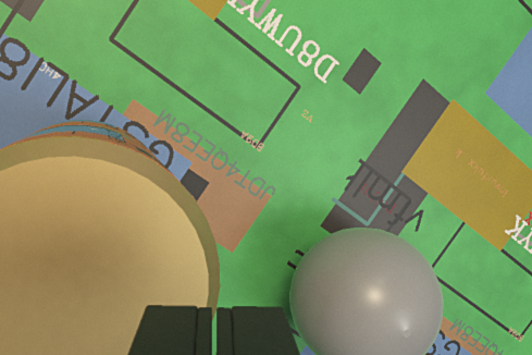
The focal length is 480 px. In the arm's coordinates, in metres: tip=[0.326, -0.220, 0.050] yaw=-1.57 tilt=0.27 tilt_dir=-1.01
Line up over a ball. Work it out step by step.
Ball: pixel (366, 302)
Going straight down, the gripper lands at: (181, 280)
Gap right in the picture ≈ 0.081 m
Gap up in the picture ≈ -0.034 m
Picture right, in the arm's axes = (cos(yaw), sin(yaw)) = (cos(-1.57), sin(-1.57)) = (0.001, -1.000)
Picture up, in the arm's axes = (-sin(yaw), cos(yaw)) = (1.000, 0.001)
Move = gap right × picture right + gap up × picture up = 0.081 × (0.001, -1.000) + (-0.034) × (1.000, 0.001) = (-0.034, -0.081) m
Target = tip + move = (0.326, -0.220) + (-0.034, -0.081) = (0.292, -0.301) m
Length of the move = √((-0.034)² + (-0.081)²) = 0.088 m
Lined up already (within 0.02 m)? 0.088 ≥ 0.02, so no
